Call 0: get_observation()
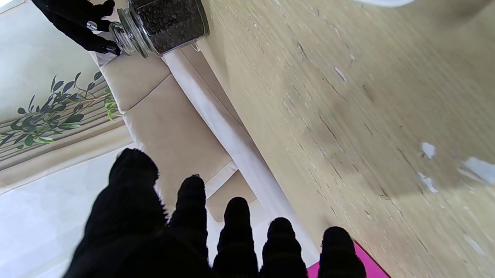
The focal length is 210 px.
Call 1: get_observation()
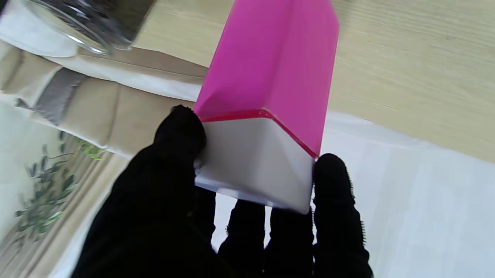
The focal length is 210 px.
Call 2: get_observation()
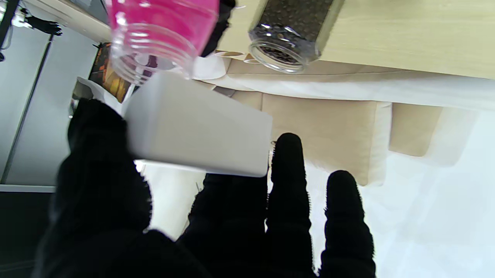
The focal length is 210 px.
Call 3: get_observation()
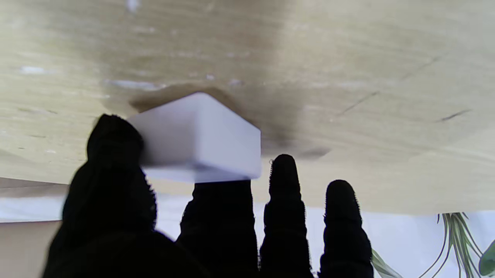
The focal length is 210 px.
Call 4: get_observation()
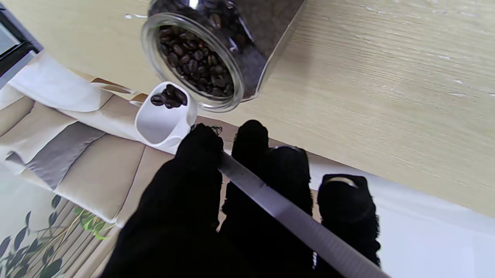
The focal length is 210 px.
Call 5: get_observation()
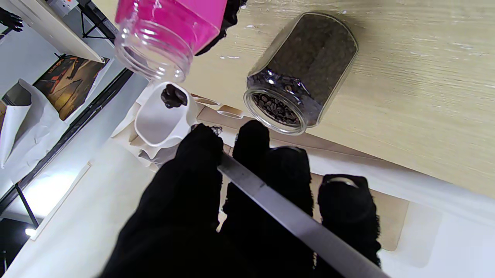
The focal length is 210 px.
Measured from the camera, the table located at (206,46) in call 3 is 7.3 cm away.
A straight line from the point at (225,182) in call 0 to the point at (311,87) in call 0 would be 38.5 cm long.
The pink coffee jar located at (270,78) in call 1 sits 10.2 cm from the camera.
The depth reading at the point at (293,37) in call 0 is 19.3 cm.
